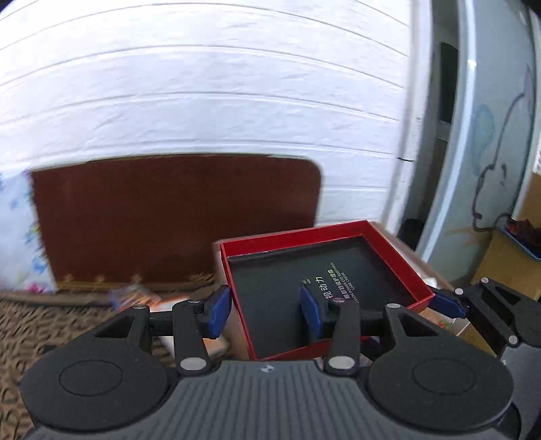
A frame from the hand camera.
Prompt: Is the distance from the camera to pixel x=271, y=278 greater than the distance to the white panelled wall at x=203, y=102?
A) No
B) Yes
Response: A

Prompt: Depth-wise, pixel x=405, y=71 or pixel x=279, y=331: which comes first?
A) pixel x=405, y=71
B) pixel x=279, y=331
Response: B

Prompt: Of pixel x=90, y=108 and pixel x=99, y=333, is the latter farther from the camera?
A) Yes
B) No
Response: B

